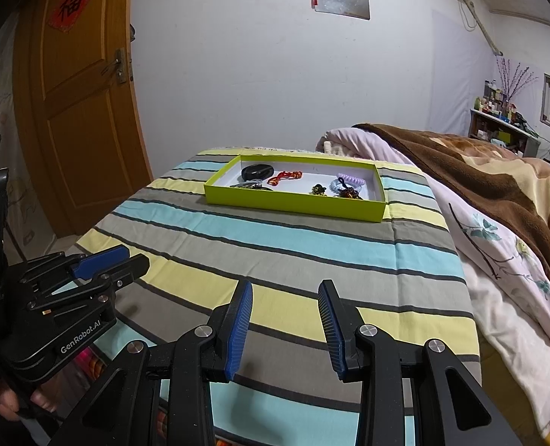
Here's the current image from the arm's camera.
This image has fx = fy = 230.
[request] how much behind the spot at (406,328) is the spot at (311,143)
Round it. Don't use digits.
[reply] one hundred thirty-one centimetres
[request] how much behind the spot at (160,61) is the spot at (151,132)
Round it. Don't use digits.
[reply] twenty-five centimetres
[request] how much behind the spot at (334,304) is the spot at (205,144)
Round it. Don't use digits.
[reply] one hundred twenty-seven centimetres
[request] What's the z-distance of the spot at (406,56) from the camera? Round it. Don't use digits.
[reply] one hundred sixteen centimetres
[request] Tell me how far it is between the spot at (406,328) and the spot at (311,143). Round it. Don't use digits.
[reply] one hundred forty-six centimetres
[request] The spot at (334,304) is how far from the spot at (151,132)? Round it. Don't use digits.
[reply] one hundred fifty-three centimetres
